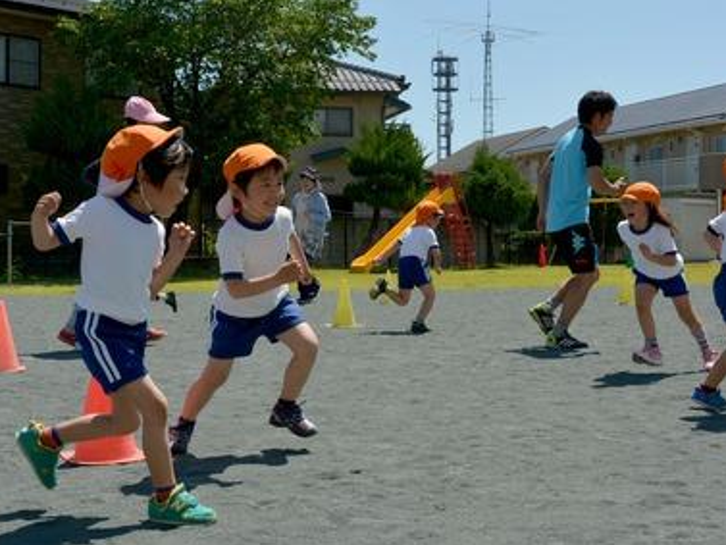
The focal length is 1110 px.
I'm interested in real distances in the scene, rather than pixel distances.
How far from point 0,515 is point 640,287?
21.2ft

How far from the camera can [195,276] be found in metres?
32.1

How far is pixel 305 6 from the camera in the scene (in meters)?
34.4

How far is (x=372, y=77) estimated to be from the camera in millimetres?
46530

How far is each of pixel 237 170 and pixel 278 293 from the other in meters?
0.74

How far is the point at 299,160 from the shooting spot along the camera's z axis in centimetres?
4515

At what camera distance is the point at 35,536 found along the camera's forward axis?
4.33 meters

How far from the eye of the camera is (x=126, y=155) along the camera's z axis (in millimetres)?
4572

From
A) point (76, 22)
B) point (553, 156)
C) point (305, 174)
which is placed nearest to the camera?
point (553, 156)

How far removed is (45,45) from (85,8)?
1822mm

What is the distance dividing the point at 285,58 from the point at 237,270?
2893 centimetres

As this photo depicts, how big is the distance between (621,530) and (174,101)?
101ft

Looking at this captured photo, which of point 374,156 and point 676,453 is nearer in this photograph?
point 676,453

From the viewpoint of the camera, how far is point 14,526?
4.49 m

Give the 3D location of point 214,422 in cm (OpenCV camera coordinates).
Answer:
(-92, 93, 696)

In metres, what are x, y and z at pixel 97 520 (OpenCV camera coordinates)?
(-1.08, 1.01, 4.58)

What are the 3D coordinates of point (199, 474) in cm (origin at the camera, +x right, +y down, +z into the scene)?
(-79, 98, 544)

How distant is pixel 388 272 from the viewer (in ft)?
105

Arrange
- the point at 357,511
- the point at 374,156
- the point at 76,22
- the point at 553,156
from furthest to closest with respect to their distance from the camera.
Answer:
the point at 374,156
the point at 76,22
the point at 553,156
the point at 357,511

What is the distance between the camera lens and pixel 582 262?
1027cm

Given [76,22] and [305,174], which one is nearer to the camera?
[305,174]

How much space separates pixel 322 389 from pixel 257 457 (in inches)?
98.8

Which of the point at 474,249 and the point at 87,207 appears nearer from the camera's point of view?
the point at 87,207
